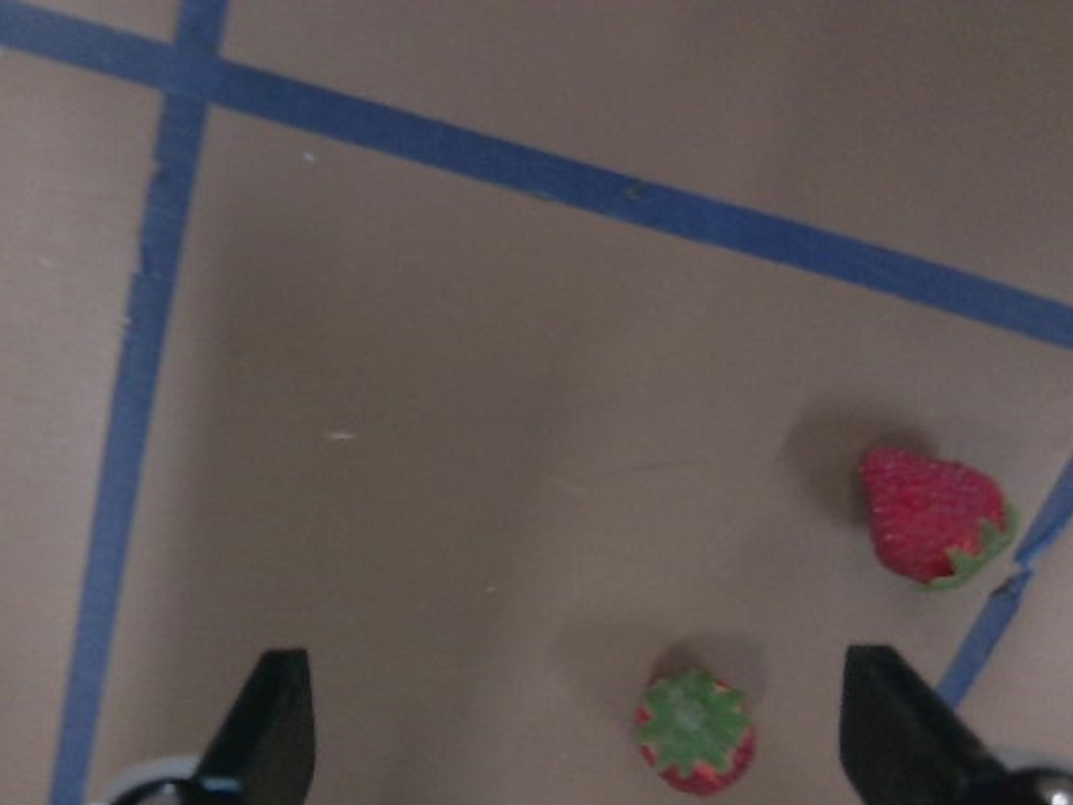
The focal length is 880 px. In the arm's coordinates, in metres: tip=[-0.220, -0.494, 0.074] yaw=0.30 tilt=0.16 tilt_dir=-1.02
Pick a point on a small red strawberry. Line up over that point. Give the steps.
Small red strawberry: pixel (941, 518)
Going straight down, the gripper lands at: (549, 500)
Error right in the image ≈ 0.090 m
Error up in the image ≈ 0.003 m
Image right, in the arm's axes = (cos(yaw), sin(yaw)) = (cos(0.30), sin(0.30)) = (0.955, 0.296)
Image up, in the arm's axes = (-sin(yaw), cos(yaw)) = (-0.296, 0.955)
Move = error right × image right + error up × image up = 0.090 × (0.955, 0.296) + 0.003 × (-0.296, 0.955) = (0.085, 0.030) m
Goal = tip + move = (-0.220, -0.494) + (0.085, 0.030) = (-0.135, -0.464) m
Distance to move = √(0.085² + 0.030²) = 0.090 m
Already lined up (within 0.02 m)? 0.090 ≥ 0.02, so no
